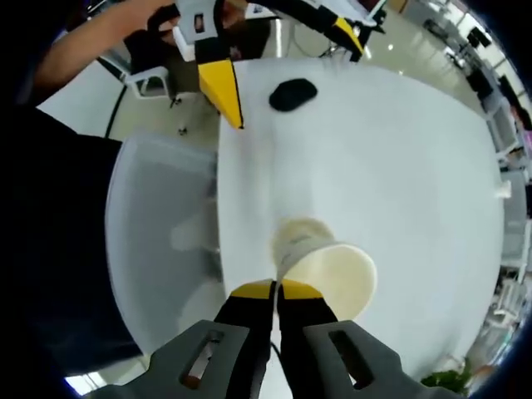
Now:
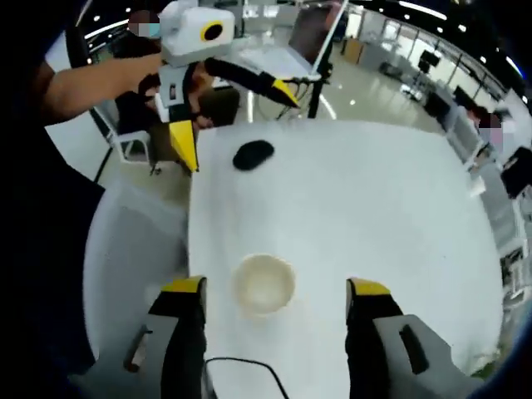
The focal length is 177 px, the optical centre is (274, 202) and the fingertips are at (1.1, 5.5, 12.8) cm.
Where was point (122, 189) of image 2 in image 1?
[142, 142]
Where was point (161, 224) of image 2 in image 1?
[187, 168]
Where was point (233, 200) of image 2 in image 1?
[270, 145]
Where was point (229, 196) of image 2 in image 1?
[265, 140]
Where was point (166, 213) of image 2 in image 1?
[193, 158]
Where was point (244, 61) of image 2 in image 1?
out of view
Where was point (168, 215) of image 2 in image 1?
[195, 160]
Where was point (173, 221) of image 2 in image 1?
[200, 165]
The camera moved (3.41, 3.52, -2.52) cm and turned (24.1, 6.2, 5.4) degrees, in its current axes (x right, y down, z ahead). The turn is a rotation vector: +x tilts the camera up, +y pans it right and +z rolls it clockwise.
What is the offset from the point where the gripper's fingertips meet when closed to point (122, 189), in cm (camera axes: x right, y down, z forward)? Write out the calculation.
Match in image 1: (142, 142)
Lens distortion: too large to triangulate
Depth by eye ≈ 19.6 cm
Right of the camera ≈ -23.3 cm
Down from the camera ≈ -2.0 cm
From the fingertips = (right, down, depth) - fingertips = (-23.3, -2.0, 19.6) - (1.1, 5.5, 12.8) = (-24.4, -7.5, 6.8) cm
Would the fingertips close on that exact spot? no
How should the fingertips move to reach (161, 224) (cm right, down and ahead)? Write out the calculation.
Match in image 1: (187, 168)
Lens distortion: too large to triangulate
Depth by eye ≈ 26.9 cm
Right of the camera ≈ -20.2 cm
Down from the camera ≈ 3.9 cm
From the fingertips = (right, down, depth) - fingertips = (-20.2, 3.9, 26.9) - (1.1, 5.5, 12.8) = (-21.3, -1.6, 14.1) cm
Would the fingertips close on that exact spot? no
